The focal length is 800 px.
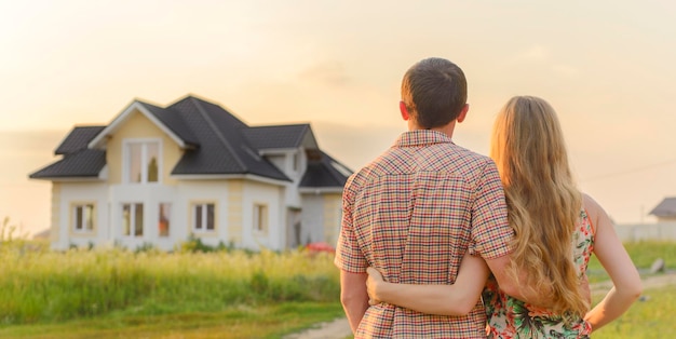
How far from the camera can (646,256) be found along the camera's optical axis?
28.4 meters

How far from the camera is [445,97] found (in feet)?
10.3

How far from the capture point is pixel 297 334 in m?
11.1

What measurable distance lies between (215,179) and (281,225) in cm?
442

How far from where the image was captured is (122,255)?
14.4 metres

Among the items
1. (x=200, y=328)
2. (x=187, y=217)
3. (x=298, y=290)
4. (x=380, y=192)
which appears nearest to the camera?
(x=380, y=192)

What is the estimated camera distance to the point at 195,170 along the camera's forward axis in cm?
2772

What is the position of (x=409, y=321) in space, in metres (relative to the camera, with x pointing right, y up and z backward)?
(0.28, -0.60, -3.14)

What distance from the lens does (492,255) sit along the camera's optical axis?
10.0ft

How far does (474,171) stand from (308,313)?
10641mm

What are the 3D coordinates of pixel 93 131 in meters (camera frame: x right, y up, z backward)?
(-9.73, 1.52, -31.70)

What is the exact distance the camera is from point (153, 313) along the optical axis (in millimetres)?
12766

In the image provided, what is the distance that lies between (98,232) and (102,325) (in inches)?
712

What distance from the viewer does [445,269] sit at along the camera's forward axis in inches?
122

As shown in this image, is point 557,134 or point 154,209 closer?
point 557,134

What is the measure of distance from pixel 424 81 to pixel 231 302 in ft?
36.6

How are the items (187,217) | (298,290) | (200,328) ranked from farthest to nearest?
(187,217), (298,290), (200,328)

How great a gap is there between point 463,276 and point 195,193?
83.8 feet

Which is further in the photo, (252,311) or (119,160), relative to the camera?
(119,160)

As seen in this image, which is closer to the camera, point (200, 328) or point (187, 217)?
point (200, 328)

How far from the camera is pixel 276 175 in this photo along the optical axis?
29.7m

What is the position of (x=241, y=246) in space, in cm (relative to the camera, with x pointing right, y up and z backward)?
(-332, -265, -2738)

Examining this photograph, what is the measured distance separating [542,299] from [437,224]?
623mm
